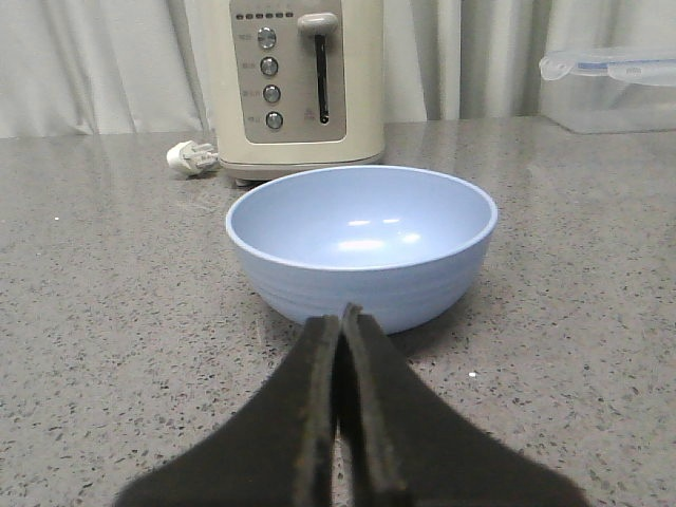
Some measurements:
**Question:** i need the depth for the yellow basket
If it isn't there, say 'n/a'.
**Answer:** n/a

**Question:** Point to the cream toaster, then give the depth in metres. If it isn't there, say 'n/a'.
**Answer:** 298,79, 0.403m

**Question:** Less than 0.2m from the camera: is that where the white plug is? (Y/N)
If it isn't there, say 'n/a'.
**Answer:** N

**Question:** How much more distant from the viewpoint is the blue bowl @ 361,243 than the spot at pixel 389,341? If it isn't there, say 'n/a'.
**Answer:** Roughly 0.215m farther from the camera.

